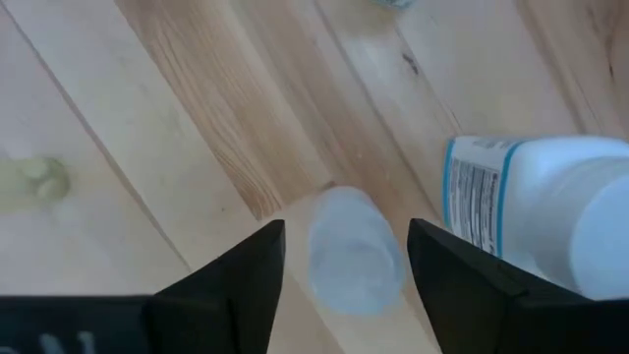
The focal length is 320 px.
the point at <180, 176> camera distance: 15.8cm.
how much farther the point at <356, 116> is than the small pale bottle at <351, 250>: 5.0cm.
the point at <90, 95> / the small pale bottle at <351, 250> distance: 14.4cm.
